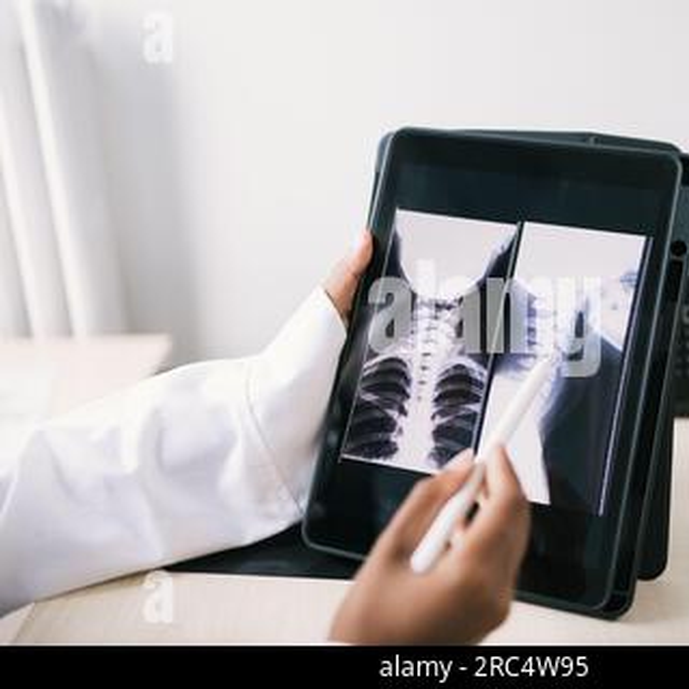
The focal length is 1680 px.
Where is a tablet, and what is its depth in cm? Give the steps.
Position in the image: (489, 324)
Edges: (519, 591), (545, 143)
Span in pixels = √((545 - 519)² + (591 - 143)²) = 449 px
Real span ≈ 25.5 cm
Distance from the camera = focal length × real span / span in pixels = 1680 × 25.5 / 449 = 95.4 cm
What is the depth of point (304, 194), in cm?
161.6
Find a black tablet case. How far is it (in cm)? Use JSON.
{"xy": [657, 487], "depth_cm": 99.9}
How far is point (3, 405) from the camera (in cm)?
136.9
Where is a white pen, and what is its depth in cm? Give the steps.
Position in the image: (476, 476)
Edges: (416, 571), (550, 358)
Span in pixels = √((550 - 416)² + (571 - 358)²) = 252 px
Real span ≈ 11.6 cm
Distance from the camera = focal length × real span / span in pixels = 1680 × 11.6 / 252 = 77.3 cm
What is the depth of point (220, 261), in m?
1.634
